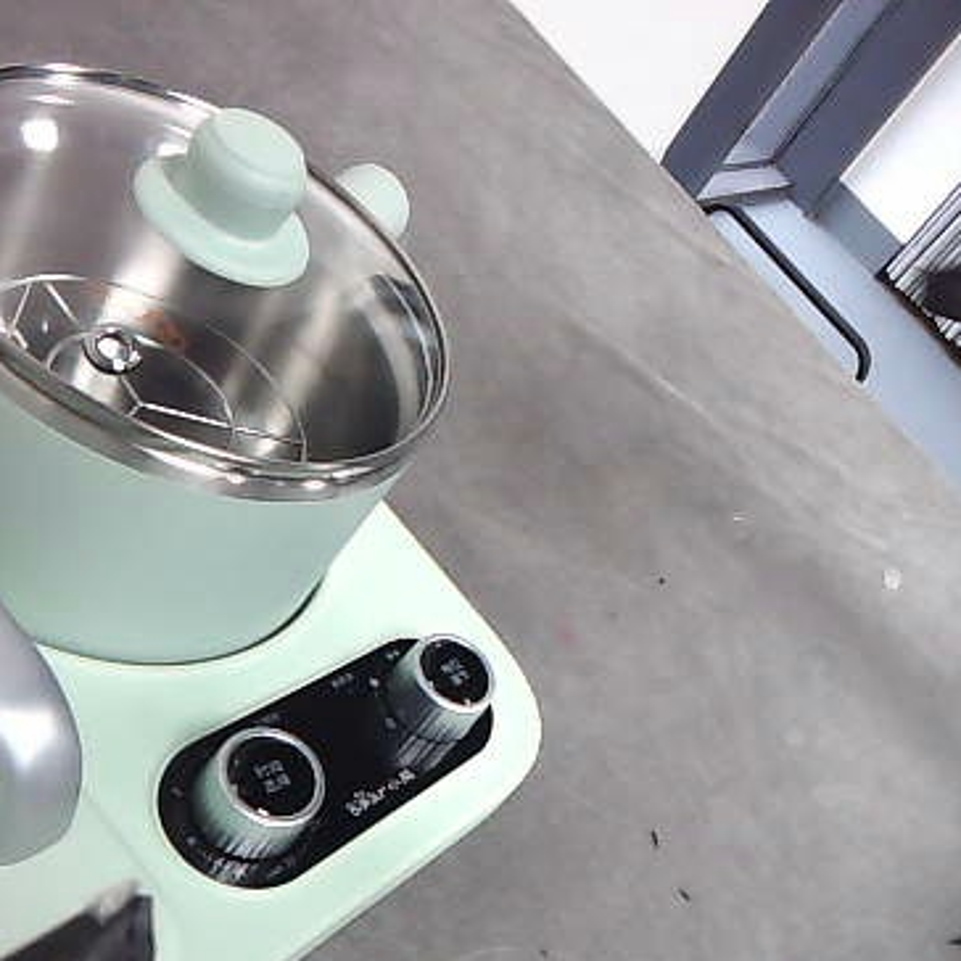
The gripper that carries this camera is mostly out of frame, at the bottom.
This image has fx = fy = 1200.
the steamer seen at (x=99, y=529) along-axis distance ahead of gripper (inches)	7.8
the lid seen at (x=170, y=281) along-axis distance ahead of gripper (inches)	9.9
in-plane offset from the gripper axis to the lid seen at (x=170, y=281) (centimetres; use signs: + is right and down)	(-11.3, -4.5)
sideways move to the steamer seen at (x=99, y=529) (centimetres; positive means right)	-12.2
